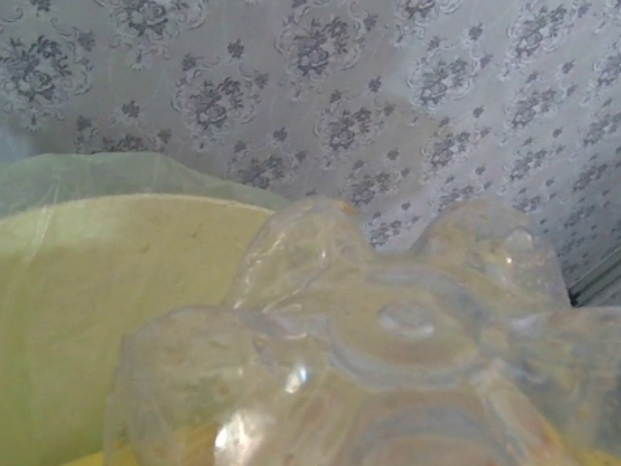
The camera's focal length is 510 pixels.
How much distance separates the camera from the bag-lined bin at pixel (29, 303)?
212 mm.
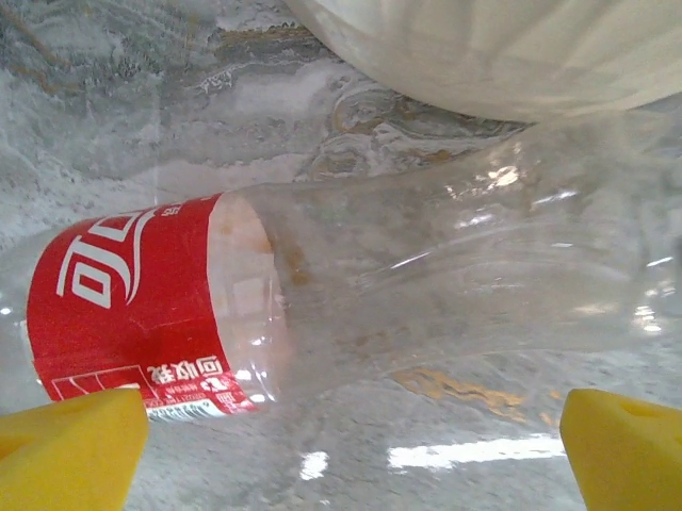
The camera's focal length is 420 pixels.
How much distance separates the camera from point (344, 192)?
150 mm.
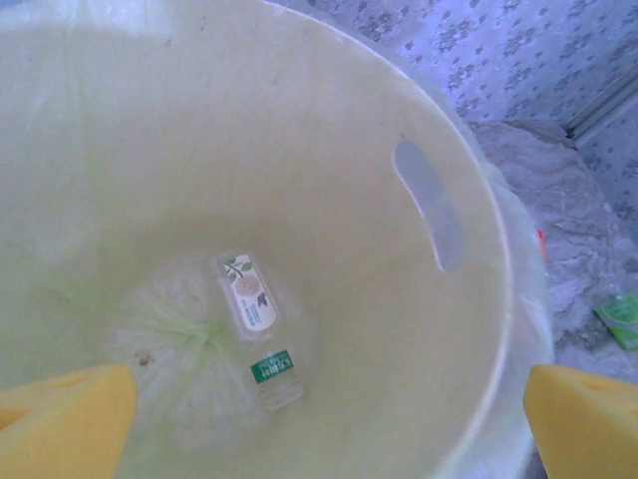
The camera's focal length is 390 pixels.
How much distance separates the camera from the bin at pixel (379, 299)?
292 mm.
